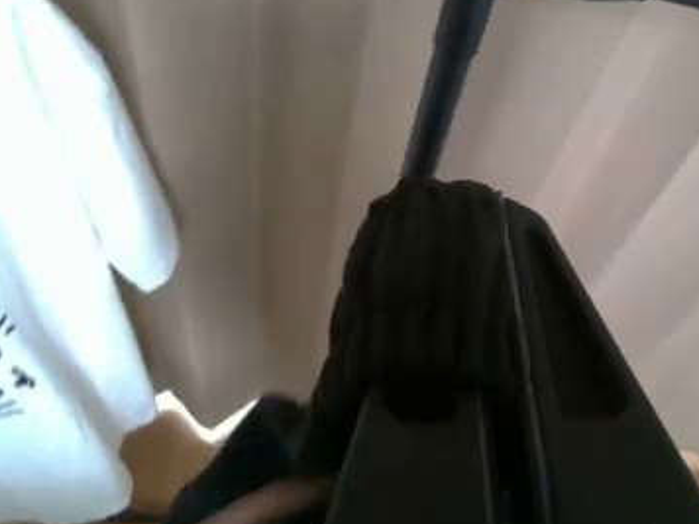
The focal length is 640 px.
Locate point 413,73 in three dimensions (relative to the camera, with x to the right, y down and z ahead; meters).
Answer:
(0.063, -0.185, 0.622)

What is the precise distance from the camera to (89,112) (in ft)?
1.828

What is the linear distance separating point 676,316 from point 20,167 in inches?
36.14

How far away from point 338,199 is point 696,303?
0.596 m

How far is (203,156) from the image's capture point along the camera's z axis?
0.750 meters

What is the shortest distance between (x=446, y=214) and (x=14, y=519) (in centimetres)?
94.2

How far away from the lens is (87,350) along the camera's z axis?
0.765 metres

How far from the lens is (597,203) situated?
31.00 inches

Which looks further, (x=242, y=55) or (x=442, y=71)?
(x=242, y=55)

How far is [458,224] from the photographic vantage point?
0.110 m

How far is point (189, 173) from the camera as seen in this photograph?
29.96 inches

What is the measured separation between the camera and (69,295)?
0.685 meters

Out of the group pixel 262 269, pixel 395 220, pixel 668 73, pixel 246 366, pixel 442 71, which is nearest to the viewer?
pixel 395 220

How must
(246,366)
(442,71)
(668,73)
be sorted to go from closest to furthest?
(442,71)
(668,73)
(246,366)

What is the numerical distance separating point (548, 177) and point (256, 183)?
363 mm

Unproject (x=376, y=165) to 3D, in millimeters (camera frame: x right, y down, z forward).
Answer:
(32, -110, 732)

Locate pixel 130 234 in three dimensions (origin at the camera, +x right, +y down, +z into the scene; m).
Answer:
(-0.213, -0.028, 0.664)

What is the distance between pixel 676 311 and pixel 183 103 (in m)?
0.789

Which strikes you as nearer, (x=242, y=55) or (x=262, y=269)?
(x=242, y=55)

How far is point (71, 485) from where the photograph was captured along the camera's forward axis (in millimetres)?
832

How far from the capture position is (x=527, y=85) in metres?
0.636

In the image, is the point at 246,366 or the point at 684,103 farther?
the point at 246,366

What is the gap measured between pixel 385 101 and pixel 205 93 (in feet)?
0.615
